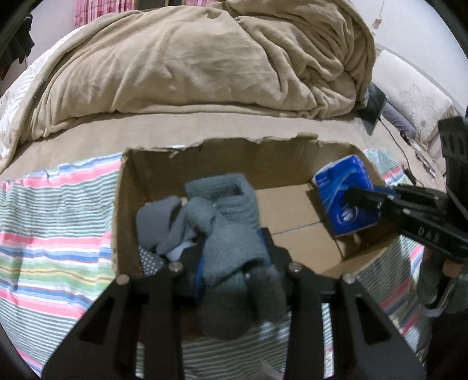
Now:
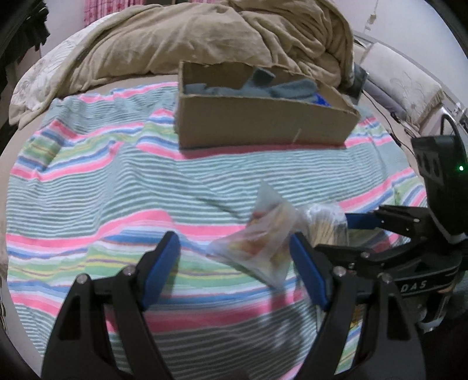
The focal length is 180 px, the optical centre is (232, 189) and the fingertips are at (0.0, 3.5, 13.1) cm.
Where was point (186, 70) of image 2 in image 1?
[138, 163]
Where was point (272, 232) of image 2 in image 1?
out of view
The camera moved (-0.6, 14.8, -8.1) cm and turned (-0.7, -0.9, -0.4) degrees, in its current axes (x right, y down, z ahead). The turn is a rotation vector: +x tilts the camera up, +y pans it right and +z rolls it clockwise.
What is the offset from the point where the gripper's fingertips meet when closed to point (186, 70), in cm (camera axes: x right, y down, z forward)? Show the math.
In image 1: (138, 163)
Lens distortion: too large to triangulate
Estimated depth ~ 20.8 cm
Right of the camera ~ -6.6 cm
Down from the camera ~ -16.8 cm
From the fingertips = (right, down, depth) - fingertips = (-6.6, -16.8, 20.8) - (0.0, 3.5, 13.1) = (-6.6, -20.3, 7.7) cm
Would closing now pinch that exact spot? no
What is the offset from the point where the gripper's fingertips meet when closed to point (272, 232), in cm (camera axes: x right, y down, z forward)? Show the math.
In image 1: out of view, so can't triangulate
Estimated depth ~ 13.0 cm
Right of the camera ~ 3.0 cm
Down from the camera ~ 3.3 cm
From the fingertips = (right, down, depth) - fingertips = (3.0, 3.3, 13.0) - (0.0, 3.5, 13.1) = (3.0, -0.2, -0.1) cm
Would closing now pinch that exact spot? maybe
